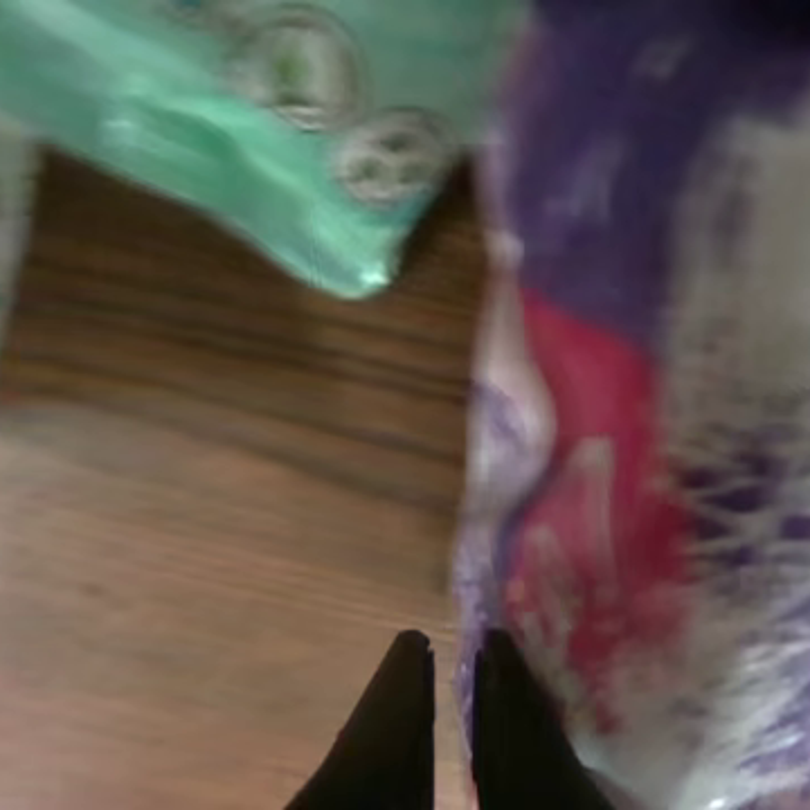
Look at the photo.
What distance separates the small green packet seen at 109,70 from the camera?
Options: 13.1 cm | 7.8 cm
7.8 cm

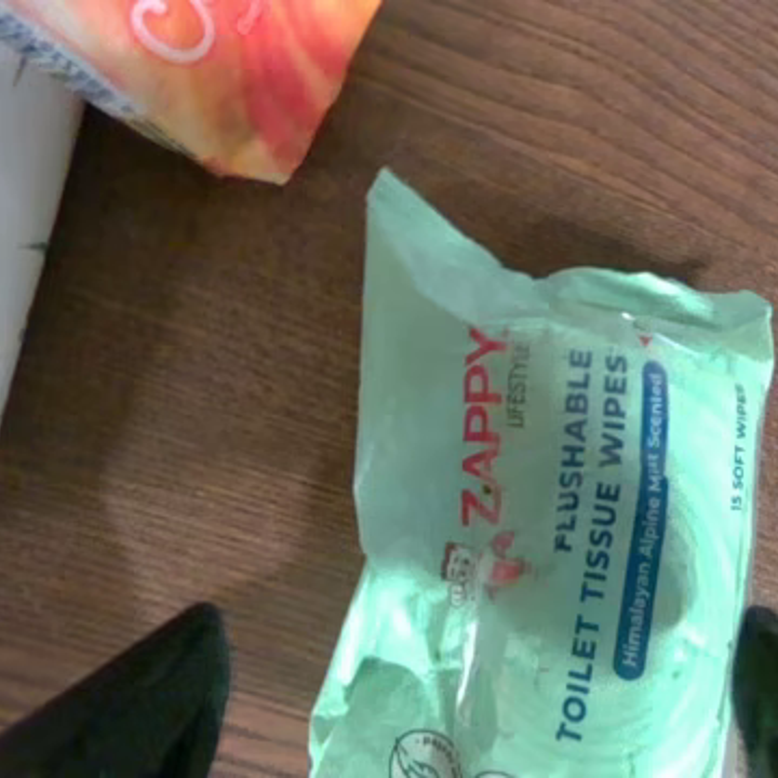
What distance separates the green Kleenex pack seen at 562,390 from the camera?
Options: 17.8 cm | 11.0 cm | 4.1 cm | 6.7 cm
11.0 cm

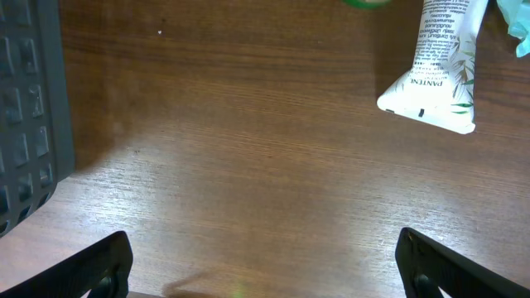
What distance separates the white tube from the camera?
Options: 31.1 cm | 47.3 cm | 20.4 cm | 72.0 cm
20.4 cm

